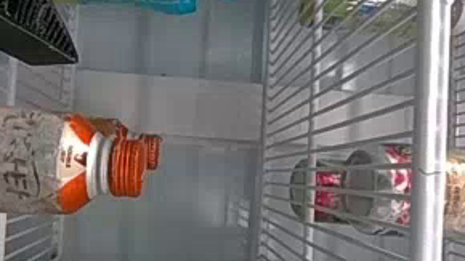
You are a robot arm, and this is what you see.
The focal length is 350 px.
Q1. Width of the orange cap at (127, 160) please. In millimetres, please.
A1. 22

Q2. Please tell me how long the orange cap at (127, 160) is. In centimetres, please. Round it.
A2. 4

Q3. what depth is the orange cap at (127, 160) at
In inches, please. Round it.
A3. 9

